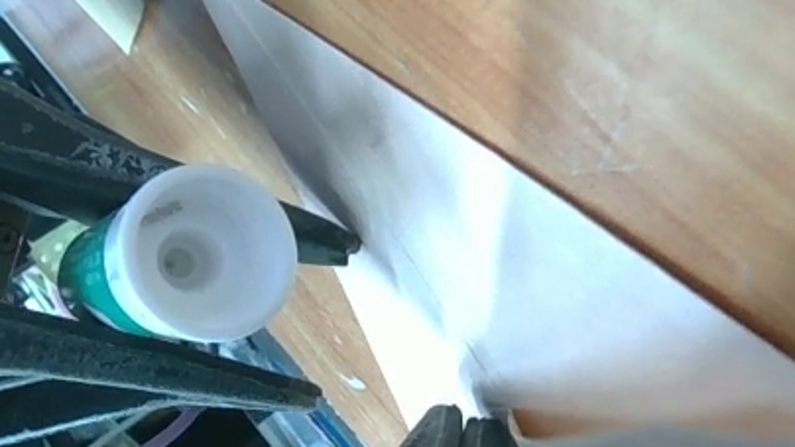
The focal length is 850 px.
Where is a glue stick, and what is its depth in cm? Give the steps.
Location: (178, 270)
Edges: (169, 337), (191, 163)
Span in pixels = √((191 - 169)² + (337 - 163)²) = 175 px
Physical span ≈ 1.9 cm
Depth = focal length · physical span / span in pixels = 850 · 1.9 / 175 = 9.2 cm
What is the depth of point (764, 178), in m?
0.053
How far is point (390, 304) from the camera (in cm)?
15.8
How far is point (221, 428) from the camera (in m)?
4.428
